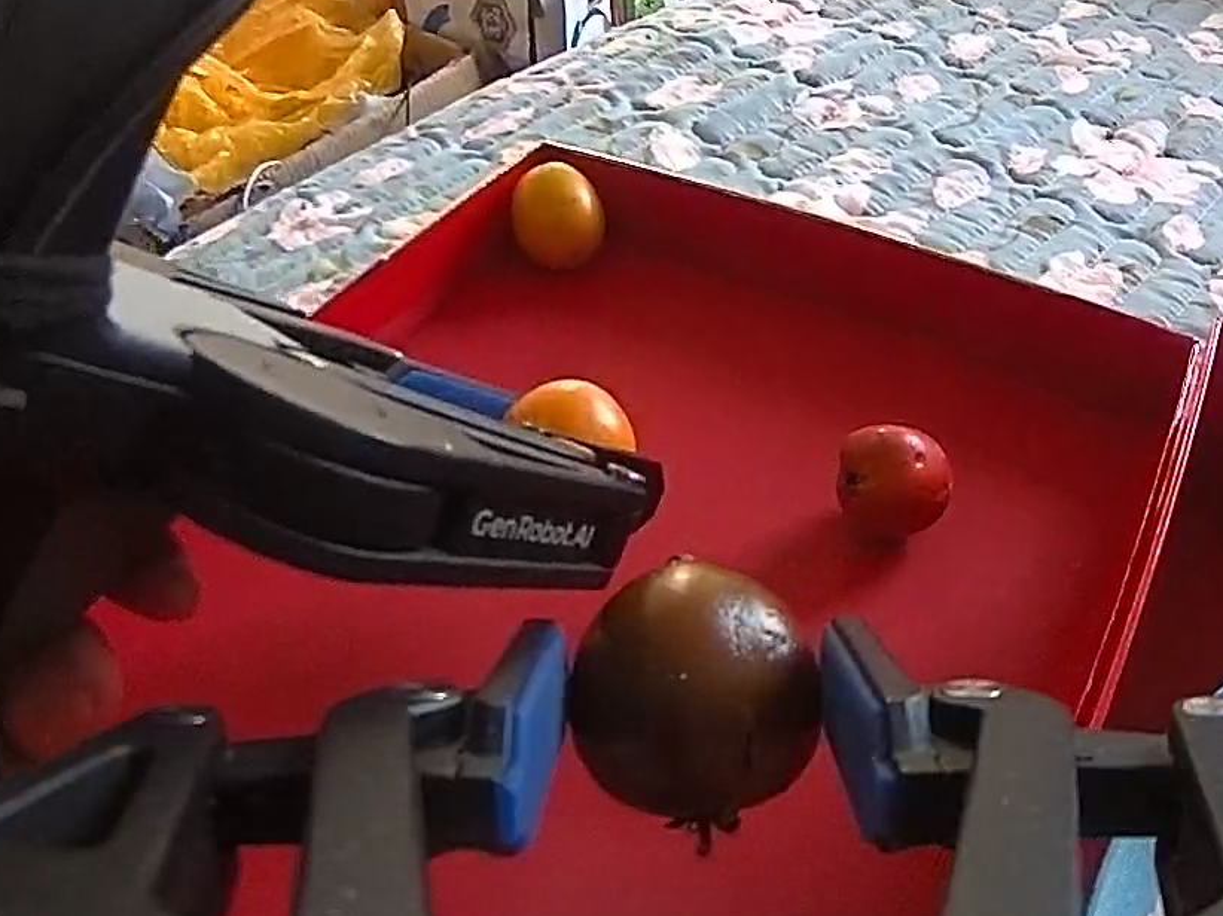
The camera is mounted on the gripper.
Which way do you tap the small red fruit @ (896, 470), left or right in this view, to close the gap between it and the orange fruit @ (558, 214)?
left
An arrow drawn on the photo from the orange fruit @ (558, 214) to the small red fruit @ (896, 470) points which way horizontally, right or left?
right
